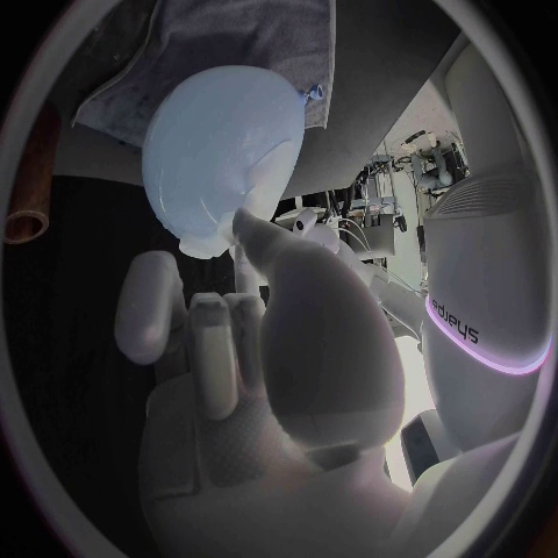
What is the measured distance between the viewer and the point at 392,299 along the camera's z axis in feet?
1.422

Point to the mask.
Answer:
(204, 241)

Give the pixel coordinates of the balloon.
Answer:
[222,134]

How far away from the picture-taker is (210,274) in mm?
1083

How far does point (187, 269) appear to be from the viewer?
2.670 ft

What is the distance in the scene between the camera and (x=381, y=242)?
4.085 feet

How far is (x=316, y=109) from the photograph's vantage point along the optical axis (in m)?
0.204

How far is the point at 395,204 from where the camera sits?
3.520 ft

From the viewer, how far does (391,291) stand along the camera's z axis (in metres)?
0.438

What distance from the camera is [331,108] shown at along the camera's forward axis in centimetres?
20.5
